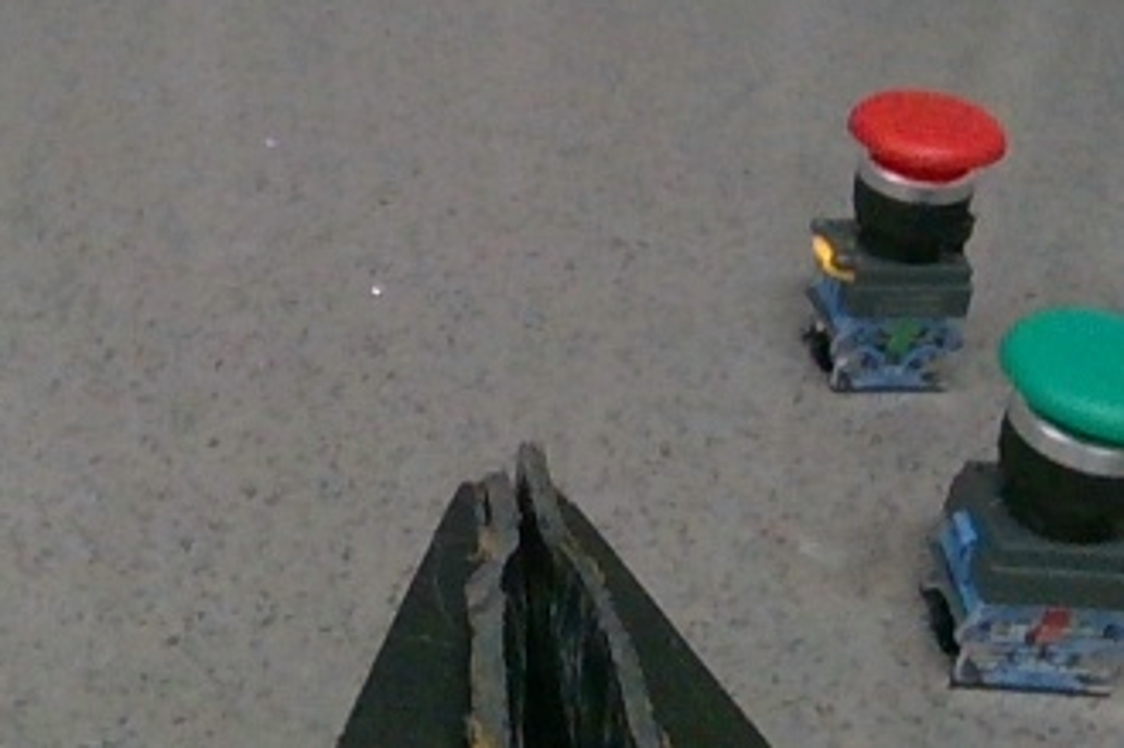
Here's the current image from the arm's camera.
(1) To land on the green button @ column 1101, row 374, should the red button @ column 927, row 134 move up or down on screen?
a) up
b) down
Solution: b
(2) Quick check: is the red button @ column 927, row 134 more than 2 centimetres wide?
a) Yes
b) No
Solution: a
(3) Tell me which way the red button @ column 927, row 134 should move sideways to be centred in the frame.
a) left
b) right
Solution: a
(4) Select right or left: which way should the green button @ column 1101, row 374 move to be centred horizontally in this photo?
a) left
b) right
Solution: a
